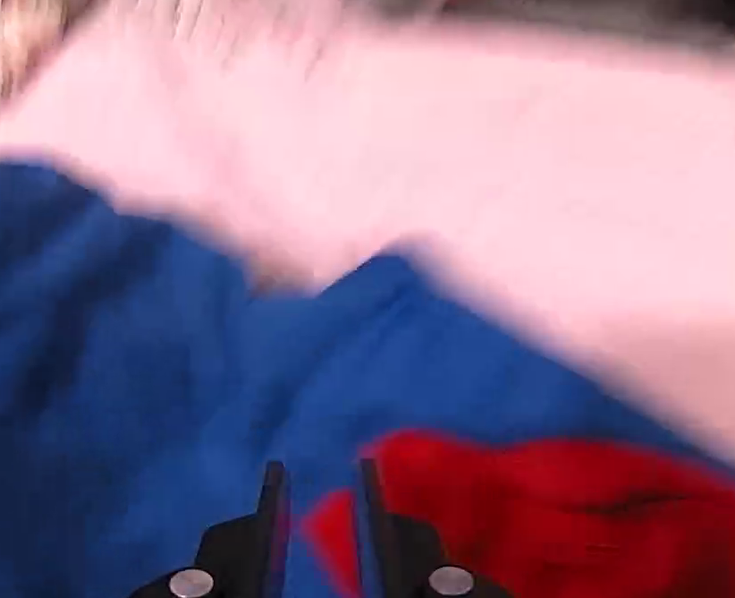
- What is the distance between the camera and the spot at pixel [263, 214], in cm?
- 27.6 centimetres.
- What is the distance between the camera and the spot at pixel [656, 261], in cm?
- 21.8 centimetres.
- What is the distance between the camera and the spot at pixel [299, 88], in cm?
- 31.5 centimetres.
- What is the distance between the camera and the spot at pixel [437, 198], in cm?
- 25.7 centimetres.
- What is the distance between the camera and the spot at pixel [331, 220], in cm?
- 26.4 centimetres.
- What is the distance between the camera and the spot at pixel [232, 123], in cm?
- 31.6 centimetres.
